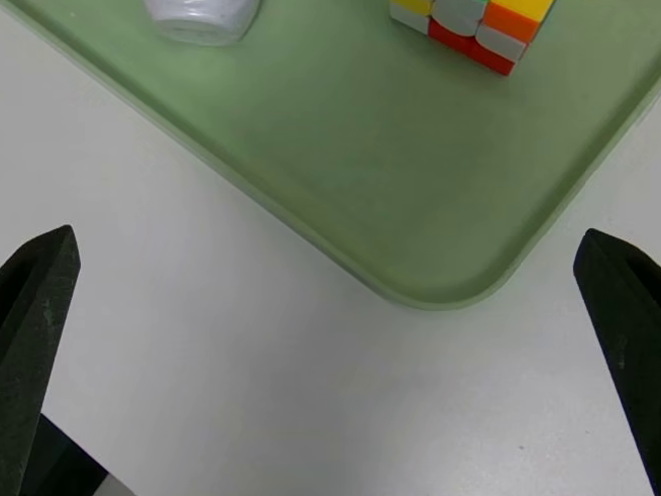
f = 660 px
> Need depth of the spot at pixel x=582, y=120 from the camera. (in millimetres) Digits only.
271
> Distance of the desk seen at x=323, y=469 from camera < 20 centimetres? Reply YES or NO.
NO
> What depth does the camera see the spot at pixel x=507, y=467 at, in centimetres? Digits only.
27.0
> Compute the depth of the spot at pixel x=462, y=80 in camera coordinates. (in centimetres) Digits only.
27.6
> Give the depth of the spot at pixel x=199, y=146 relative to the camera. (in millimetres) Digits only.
276
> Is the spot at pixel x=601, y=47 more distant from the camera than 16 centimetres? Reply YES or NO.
YES
